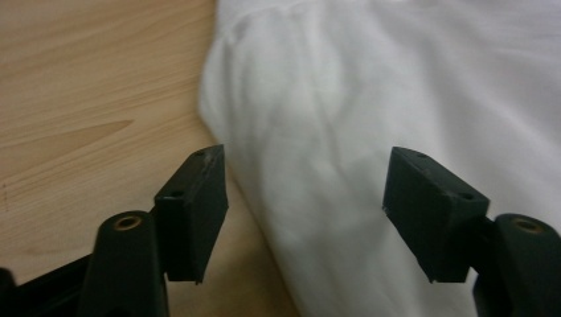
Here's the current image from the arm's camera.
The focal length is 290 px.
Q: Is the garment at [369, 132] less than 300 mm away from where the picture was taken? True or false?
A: true
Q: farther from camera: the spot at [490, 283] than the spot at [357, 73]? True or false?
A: false
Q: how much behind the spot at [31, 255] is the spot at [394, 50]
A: 65 mm
